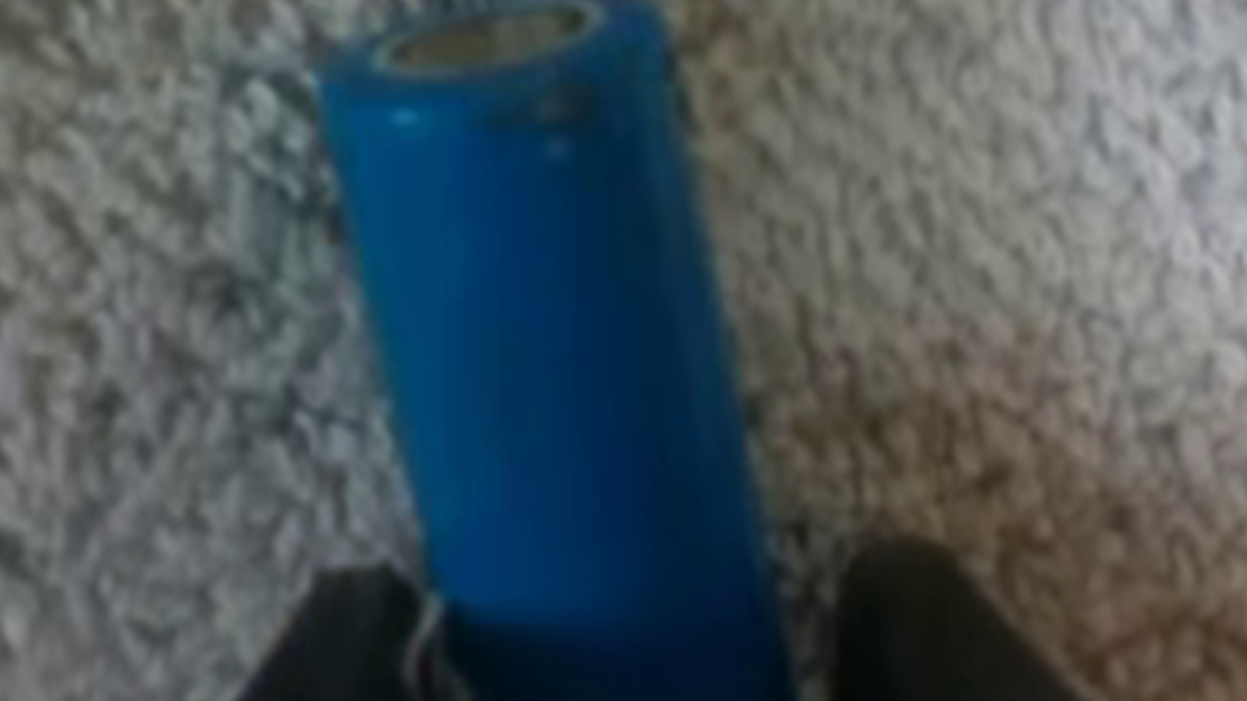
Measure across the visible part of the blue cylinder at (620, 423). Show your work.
Physical size ~ 1.4 cm
Opposite edges: (408, 464), (736, 401)
Size in pixels = sqrt((736 - 408)**2 + (464 - 401)**2) = 334 px
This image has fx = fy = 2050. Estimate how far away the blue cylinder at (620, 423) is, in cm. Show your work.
Depth = focal length * physical size / size in pixels = 2050 * 1.4 / 334 = 8.6 cm
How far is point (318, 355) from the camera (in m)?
0.12
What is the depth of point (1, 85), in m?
0.11
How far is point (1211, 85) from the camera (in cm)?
11.0
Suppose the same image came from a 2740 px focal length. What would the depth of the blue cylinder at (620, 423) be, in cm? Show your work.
Depth = focal length * physical size / size in pixels = 2740 * 1.4 / 334 = 11.5 cm
